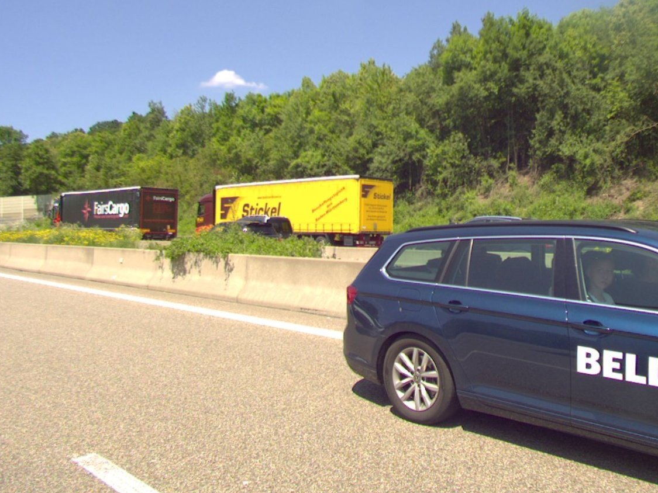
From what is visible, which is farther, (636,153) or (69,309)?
(636,153)

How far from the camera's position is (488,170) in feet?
136

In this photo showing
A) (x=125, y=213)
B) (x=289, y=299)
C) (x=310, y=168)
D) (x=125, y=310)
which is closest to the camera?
(x=289, y=299)

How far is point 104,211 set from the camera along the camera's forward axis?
43.2m

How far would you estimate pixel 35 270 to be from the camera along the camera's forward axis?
744 inches

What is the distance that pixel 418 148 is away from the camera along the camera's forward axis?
141 feet

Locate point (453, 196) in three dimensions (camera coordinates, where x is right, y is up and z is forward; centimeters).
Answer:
(911, 353, 4180)

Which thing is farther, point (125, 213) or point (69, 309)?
point (125, 213)

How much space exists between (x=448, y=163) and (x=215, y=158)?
35.4m

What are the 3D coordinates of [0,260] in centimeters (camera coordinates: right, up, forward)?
(-1131, -40, 2215)

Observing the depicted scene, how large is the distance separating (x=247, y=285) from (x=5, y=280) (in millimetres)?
10037

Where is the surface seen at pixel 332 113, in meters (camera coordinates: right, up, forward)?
(0.42, 12.41, 55.41)

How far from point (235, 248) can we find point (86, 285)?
4.50 meters

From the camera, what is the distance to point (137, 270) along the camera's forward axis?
14.1 metres

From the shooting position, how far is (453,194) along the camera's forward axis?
42.9 metres

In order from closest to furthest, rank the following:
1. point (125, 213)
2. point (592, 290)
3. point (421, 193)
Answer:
1. point (592, 290)
2. point (125, 213)
3. point (421, 193)

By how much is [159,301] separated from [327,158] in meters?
40.3

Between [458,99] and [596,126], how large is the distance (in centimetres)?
965

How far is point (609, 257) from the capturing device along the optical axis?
3223 millimetres

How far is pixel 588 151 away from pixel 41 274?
1168 inches

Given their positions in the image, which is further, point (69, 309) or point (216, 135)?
point (216, 135)

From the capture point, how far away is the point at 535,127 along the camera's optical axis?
38.4 meters

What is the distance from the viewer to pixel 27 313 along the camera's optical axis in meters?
10.6
